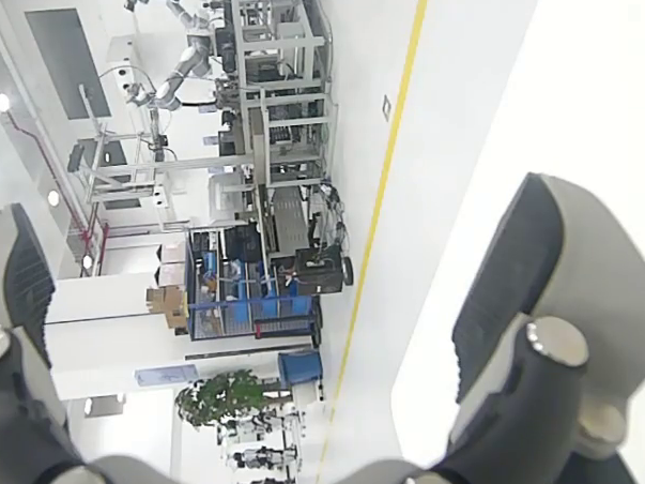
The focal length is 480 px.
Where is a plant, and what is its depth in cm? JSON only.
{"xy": [233, 392], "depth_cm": 566.0}
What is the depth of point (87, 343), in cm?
565.1
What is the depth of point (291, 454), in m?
6.393
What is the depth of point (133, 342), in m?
5.635
